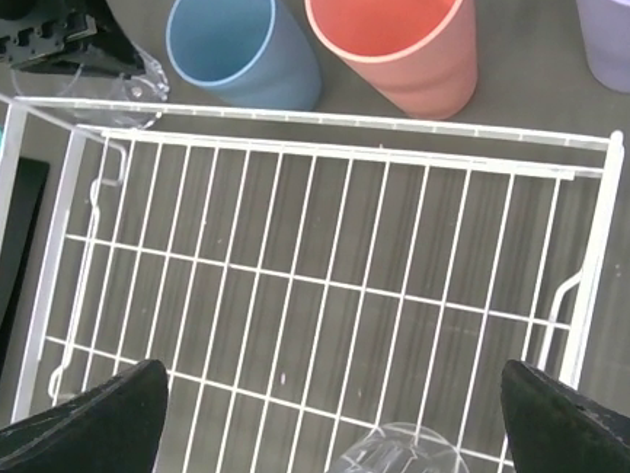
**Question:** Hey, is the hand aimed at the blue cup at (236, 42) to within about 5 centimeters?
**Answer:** no

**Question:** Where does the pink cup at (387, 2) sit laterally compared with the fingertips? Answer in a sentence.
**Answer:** The lateral offset of the pink cup at (387, 2) from the gripper fingertips is 3.0 centimeters right.

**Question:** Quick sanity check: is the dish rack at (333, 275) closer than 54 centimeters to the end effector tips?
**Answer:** yes

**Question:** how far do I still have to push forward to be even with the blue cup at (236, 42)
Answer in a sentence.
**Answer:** The axial distance from the jaws to the blue cup at (236, 42) is 31.6 centimeters.

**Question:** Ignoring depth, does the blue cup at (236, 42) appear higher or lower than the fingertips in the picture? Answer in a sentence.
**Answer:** The blue cup at (236, 42) is higher in the picture.

